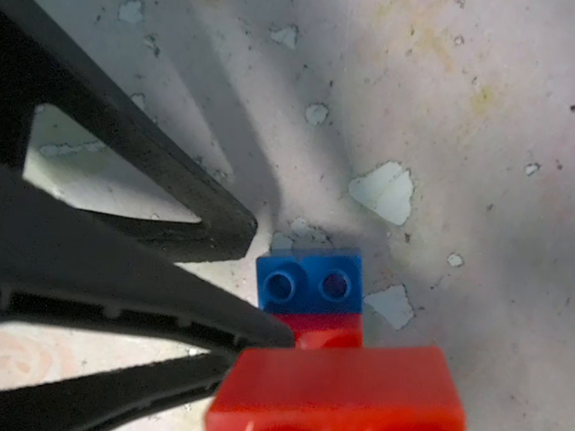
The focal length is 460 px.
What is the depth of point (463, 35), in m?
0.141
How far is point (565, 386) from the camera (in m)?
0.160
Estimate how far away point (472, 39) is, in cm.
14.1
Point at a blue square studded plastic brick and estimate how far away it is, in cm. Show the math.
Position in the image: (303, 280)
Edge pixels: (257, 281), (362, 281)
Size in the image = 362 - 257 = 105 px
Actual size ≈ 3.1 cm
Depth = focal length · actual size / size in the image = 460 · 3.1 / 105 = 13.6 cm
